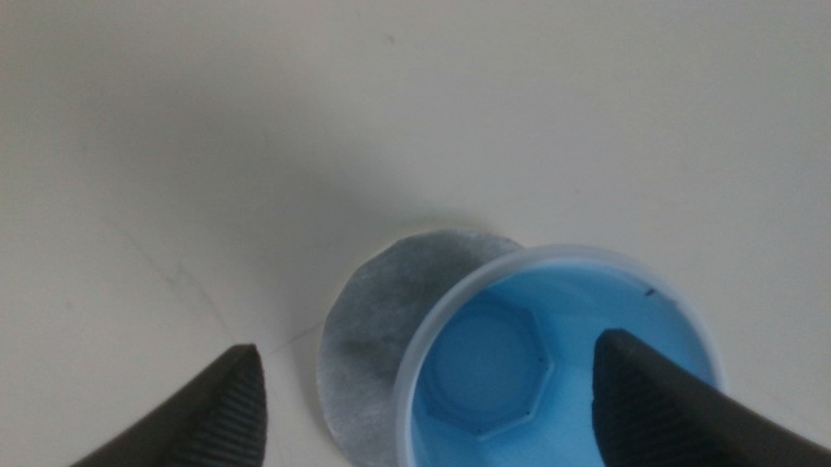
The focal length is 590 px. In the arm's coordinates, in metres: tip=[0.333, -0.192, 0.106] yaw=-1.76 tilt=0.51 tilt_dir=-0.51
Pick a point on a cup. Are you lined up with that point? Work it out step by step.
Cup: at (521, 376)
Spot straight below the gripper: (396, 348)
Gap right in the picture ≈ 0.042 m
Gap up in the picture ≈ -0.012 m
Picture right, in the arm's axes = (cos(yaw), sin(yaw)) = (cos(-1.76), sin(-1.76)) = (-0.188, -0.982)
Picture up, in the arm's axes = (-sin(yaw), cos(yaw)) = (0.982, -0.188)
Move = gap right * picture right + gap up * picture up = 0.042 * (-0.188, -0.982) + (-0.012) * (0.982, -0.188) = (-0.020, -0.039) m
New position = tip + move = (0.333, -0.192) + (-0.020, -0.039) = (0.313, -0.231) m
Length of the move = sqrt((-0.020)^2 + (-0.039)^2) = 0.044 m
Lined up (within 0.02 m)? 0.044 >= 0.02, so no
